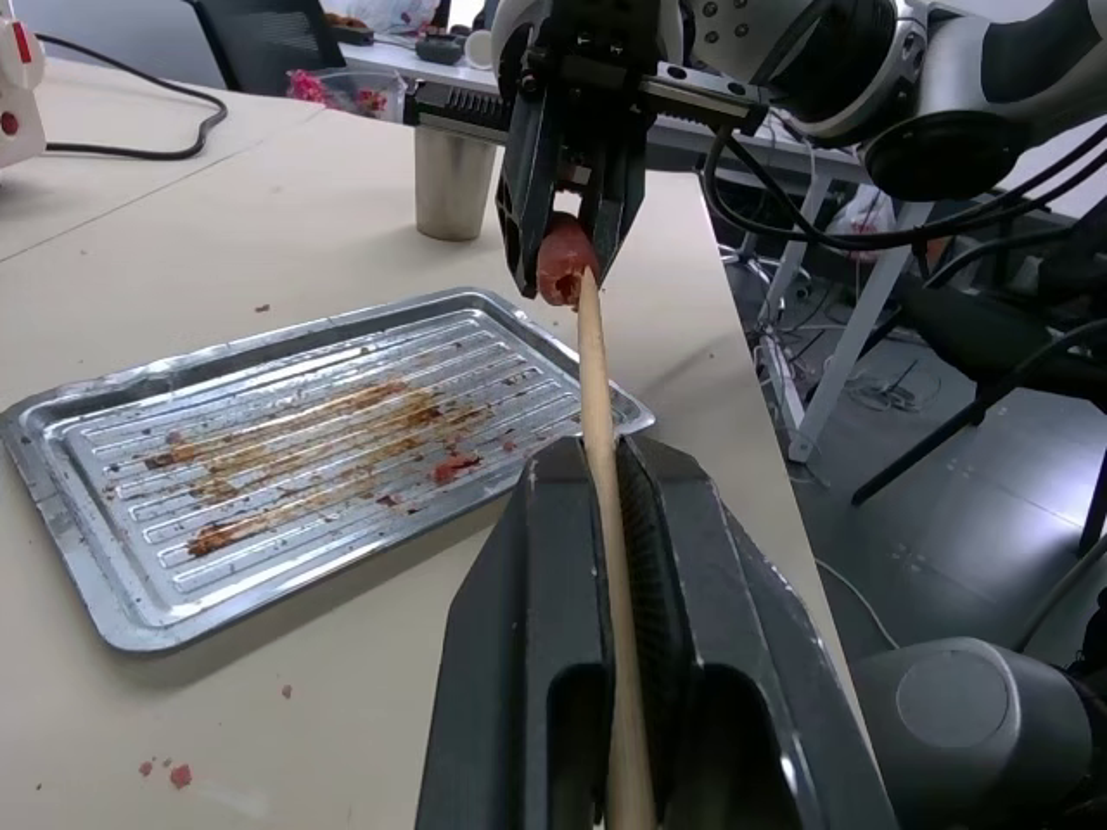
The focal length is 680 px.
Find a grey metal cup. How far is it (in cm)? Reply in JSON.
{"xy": [457, 184], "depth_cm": 46.0}
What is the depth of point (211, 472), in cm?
25.1
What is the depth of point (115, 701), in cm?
18.3
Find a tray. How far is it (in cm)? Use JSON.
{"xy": [208, 502], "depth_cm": 23.9}
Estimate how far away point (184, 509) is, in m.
0.234
